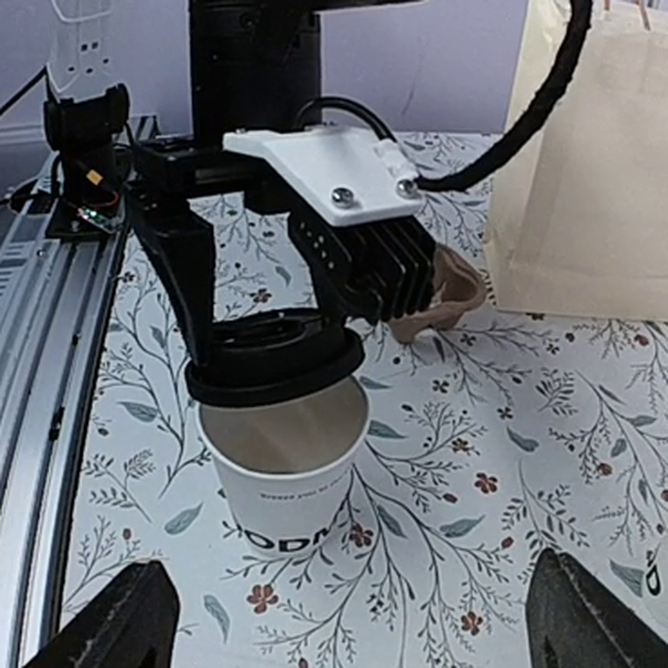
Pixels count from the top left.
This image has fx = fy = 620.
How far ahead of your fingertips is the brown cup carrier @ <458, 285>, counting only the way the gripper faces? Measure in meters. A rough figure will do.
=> 0.40 meters
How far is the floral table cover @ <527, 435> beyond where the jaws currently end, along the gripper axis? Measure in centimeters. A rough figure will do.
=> 28 centimeters
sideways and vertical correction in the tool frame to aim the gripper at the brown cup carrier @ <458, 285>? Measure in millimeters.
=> right by 102 millimeters, down by 140 millimeters
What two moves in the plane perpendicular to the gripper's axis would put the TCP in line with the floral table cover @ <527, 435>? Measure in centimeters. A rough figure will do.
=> right by 14 centimeters, down by 20 centimeters
